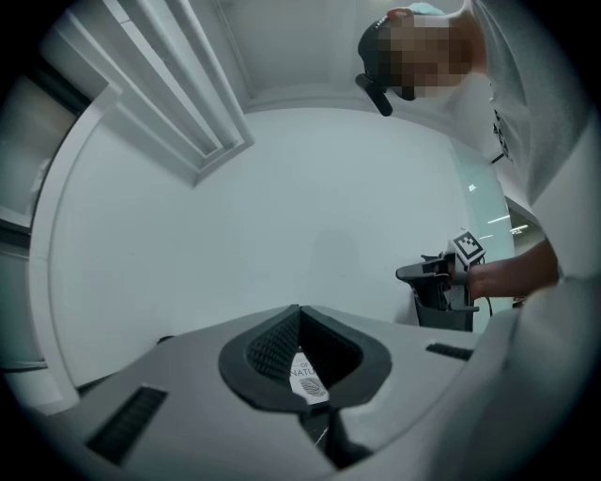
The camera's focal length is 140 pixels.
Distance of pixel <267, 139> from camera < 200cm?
yes
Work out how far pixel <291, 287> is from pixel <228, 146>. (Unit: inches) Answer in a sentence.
Going straight from pixel <291, 287> to pixel <228, 146> covers 52.9in.
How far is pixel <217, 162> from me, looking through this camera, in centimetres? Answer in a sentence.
In this image, the depth of pixel <217, 162> is roughly 109.7cm.
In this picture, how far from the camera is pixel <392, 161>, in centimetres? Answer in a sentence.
Pixel <392, 161> appears at a camera distance of 92.5cm.
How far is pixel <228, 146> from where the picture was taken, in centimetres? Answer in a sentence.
The z-distance from the camera to pixel <228, 146> is 109.5cm.
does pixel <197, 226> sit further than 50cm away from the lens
yes
